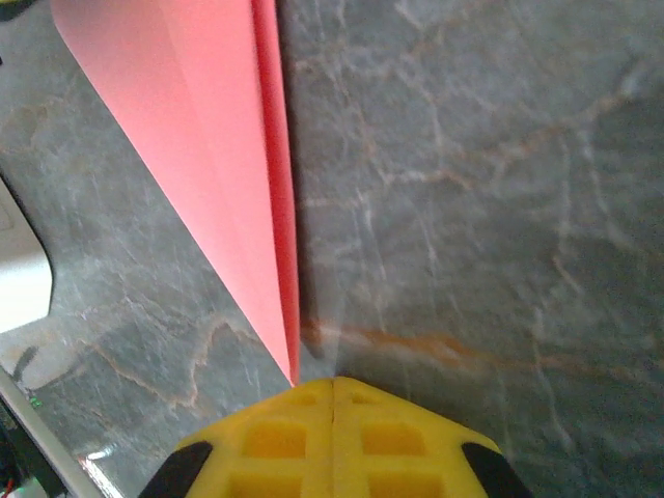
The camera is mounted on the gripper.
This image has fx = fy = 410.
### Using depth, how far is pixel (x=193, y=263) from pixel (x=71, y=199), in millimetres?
About 80 millimetres.

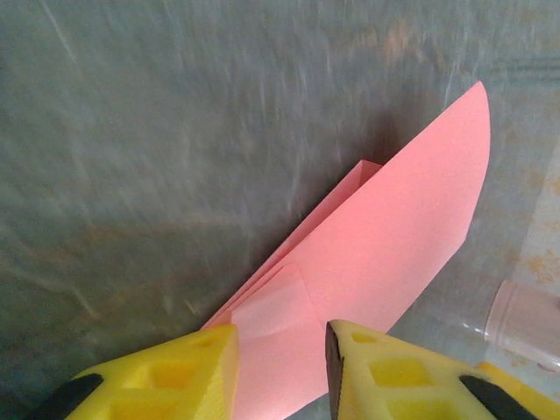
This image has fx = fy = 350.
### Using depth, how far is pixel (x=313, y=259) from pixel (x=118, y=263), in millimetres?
About 55 millimetres.

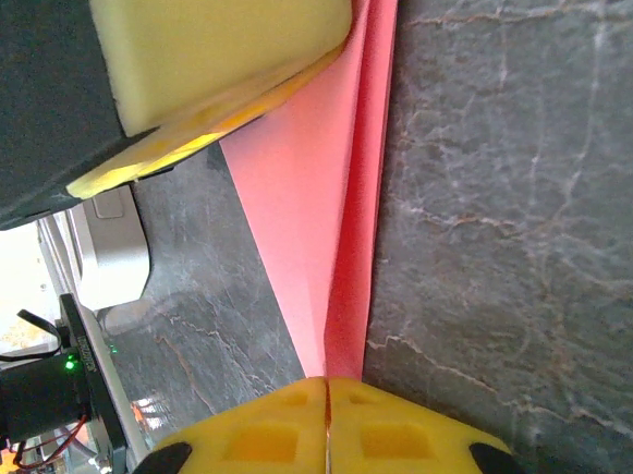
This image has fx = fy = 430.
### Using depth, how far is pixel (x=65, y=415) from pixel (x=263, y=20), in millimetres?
About 409 millimetres.

